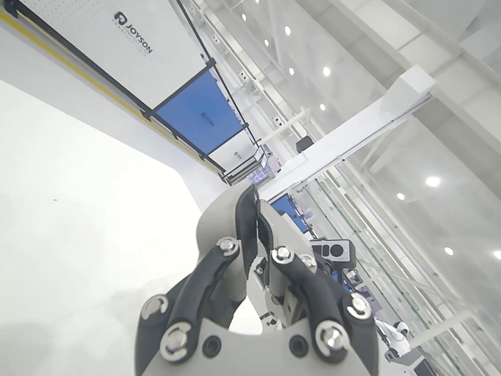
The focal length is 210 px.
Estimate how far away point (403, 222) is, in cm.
431.4
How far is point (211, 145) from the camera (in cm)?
349.1
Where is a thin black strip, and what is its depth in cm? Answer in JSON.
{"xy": [197, 76], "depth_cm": 241.0}
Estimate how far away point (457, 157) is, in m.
2.645
